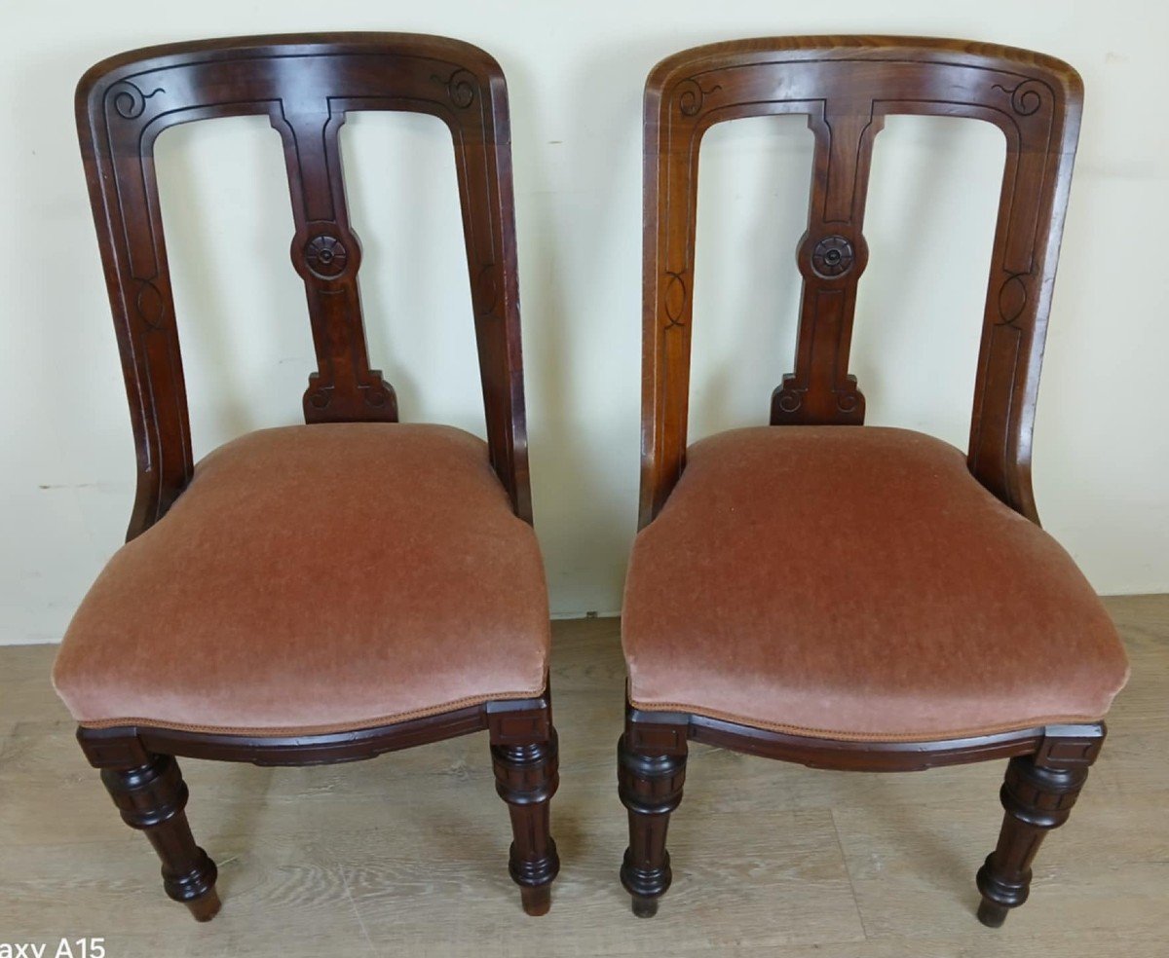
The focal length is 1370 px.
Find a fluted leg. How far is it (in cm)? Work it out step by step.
Position in the image: (648, 813)
Opposite edges: (645, 916), (650, 741)
Size in pixels = √((650 - 645)² + (916 - 741)²) = 175 px
Real size ≈ 17.7 cm
Depth = focal length · real size / size in pixels = 1370 · 17.7 / 175 = 138.6 cm
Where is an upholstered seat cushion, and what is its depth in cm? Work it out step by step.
Position in the image: (857, 595)
Opposite edges: (632, 556), (1120, 644)
Size in pixels = √((1120 - 632)² + (644 - 556)²) = 496 px
Real size ≈ 46.5 cm
Depth = focal length · real size / size in pixels = 1370 · 46.5 / 496 = 128.4 cm
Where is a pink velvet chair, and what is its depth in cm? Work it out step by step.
Position in the image: (857, 513)
Opposite edges: (849, 43), (983, 919)
Size in pixels = √((983 - 849)² + (919 - 43)²) = 886 px
Real size ≈ 89.0 cm
Depth = focal length · real size / size in pixels = 1370 · 89.0 / 886 = 137.6 cm
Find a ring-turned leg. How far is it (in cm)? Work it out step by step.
Position in the image: (530, 807)
Opposite edges: (520, 718), (537, 915)
Size in pixels = √((537 - 520)² + (915 - 718)²) = 198 px
Real size ≈ 20.1 cm
Depth = focal length · real size / size in pixels = 1370 · 20.1 / 198 = 139.1 cm
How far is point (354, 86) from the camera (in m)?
1.43
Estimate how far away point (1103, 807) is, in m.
1.63
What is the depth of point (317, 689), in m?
1.25
